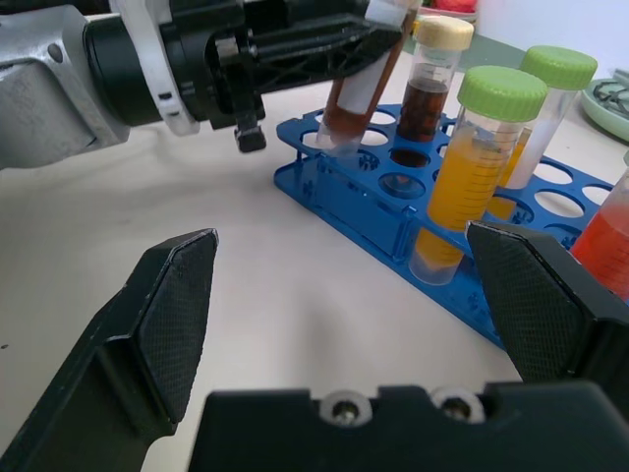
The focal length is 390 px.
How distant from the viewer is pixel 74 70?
0.489 ft

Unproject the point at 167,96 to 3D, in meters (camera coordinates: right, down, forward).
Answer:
(-0.061, -0.059, 0.164)

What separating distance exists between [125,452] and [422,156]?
235 mm

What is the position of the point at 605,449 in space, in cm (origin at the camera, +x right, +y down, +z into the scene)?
(3.1, 2.3, 4.1)

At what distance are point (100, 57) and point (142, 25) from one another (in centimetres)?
2.9

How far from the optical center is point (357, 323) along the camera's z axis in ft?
0.65

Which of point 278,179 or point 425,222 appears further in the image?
point 278,179

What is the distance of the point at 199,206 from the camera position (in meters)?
0.26

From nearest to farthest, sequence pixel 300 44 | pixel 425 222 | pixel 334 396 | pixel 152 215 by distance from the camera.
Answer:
pixel 334 396 → pixel 300 44 → pixel 425 222 → pixel 152 215

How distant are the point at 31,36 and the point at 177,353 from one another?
145 millimetres

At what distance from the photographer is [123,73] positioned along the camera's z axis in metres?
0.16

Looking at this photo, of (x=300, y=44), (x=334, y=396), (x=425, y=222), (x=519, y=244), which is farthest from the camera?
(x=425, y=222)

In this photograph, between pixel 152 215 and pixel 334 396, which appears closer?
pixel 334 396

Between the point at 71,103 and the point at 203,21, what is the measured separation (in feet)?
0.22

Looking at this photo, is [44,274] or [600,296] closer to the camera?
[600,296]

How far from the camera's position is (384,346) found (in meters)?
0.19

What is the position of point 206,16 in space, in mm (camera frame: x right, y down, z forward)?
(-40, -85, 150)

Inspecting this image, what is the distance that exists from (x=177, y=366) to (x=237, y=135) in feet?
0.41

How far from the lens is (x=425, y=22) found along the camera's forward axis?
22.3cm

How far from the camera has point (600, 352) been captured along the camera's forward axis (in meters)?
0.06

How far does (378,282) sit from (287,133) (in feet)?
0.37

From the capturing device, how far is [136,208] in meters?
0.25

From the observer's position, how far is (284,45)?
15.8cm
